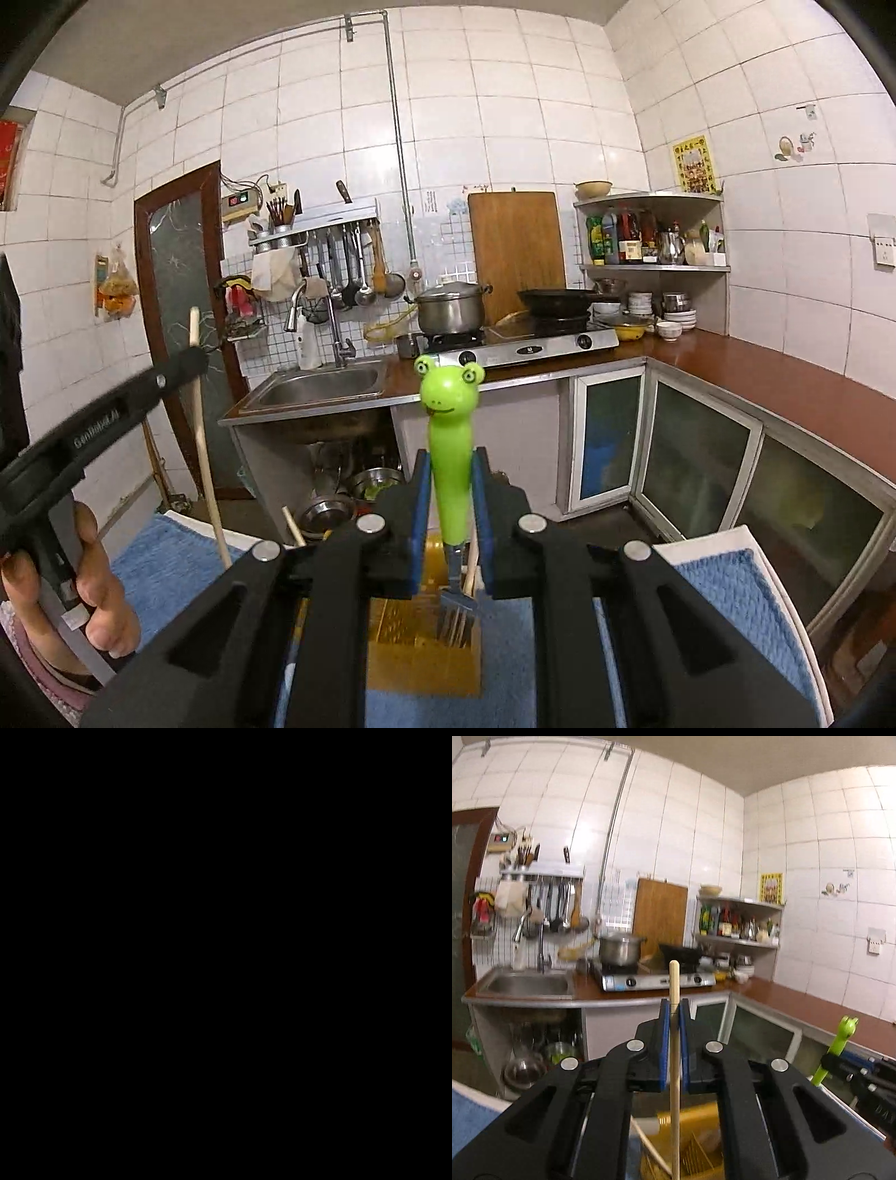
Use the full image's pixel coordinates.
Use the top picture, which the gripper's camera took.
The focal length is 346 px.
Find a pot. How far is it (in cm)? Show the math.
Location: (451, 313)
Edges: (448, 284), (451, 334)
Size in the image = √((451 − 448)² + (334 − 284)²) = 50 px
True size ≈ 18.0 cm
Distance from the camera = focal length × true size / size in the image = 346 × 18.0 / 50 = 124.6 cm
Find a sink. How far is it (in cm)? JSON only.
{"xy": [320, 386], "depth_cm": 121.1}
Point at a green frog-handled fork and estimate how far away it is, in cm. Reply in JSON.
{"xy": [449, 442], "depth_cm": 11.2}
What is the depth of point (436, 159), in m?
1.37
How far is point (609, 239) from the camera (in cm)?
142.5
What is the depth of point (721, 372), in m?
0.83
